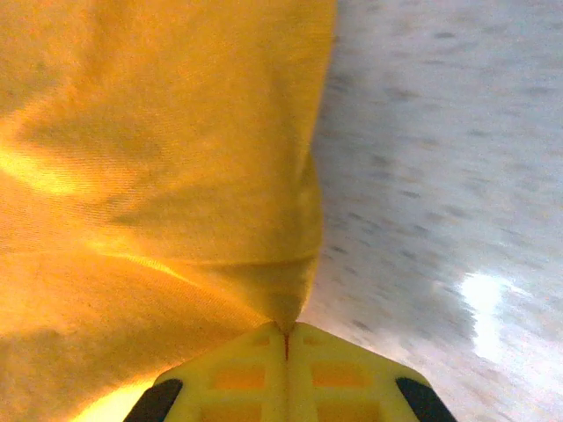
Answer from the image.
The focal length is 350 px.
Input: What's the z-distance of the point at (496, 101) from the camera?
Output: 3.1 inches
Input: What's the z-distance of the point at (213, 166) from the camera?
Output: 3.7 inches
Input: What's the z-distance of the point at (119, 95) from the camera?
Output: 3.7 inches
